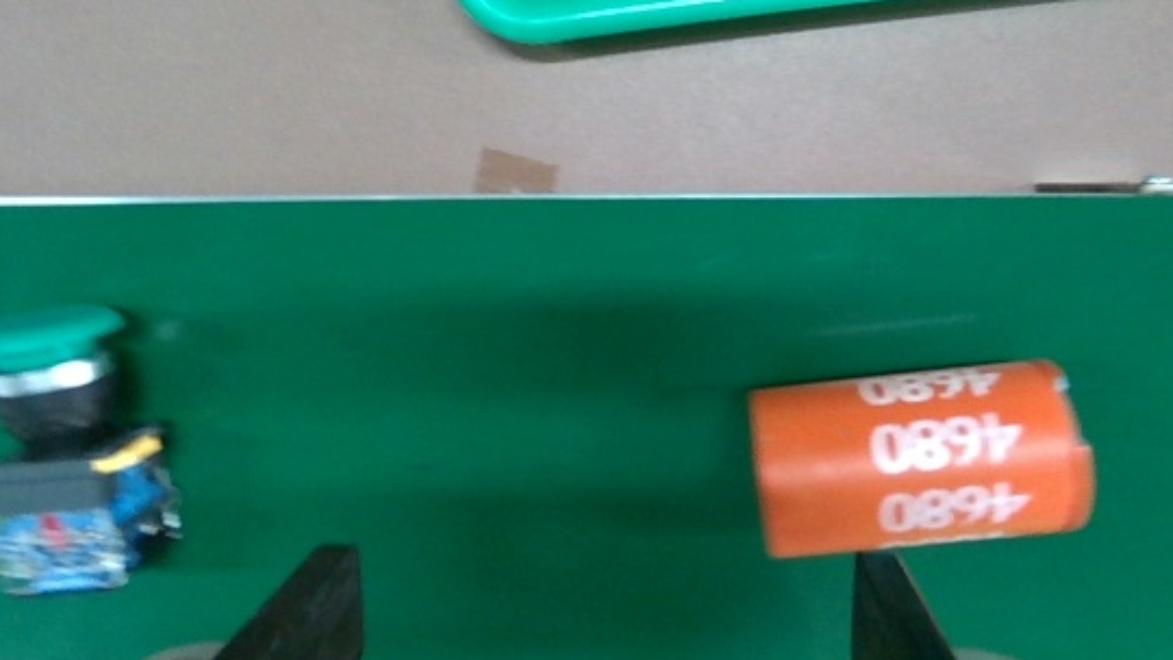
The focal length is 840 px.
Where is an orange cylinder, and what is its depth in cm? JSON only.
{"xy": [952, 452], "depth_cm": 21.2}
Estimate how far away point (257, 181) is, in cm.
31.3
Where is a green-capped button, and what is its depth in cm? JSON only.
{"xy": [48, 337], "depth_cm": 23.2}
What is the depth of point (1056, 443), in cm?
21.1
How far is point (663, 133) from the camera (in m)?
0.305
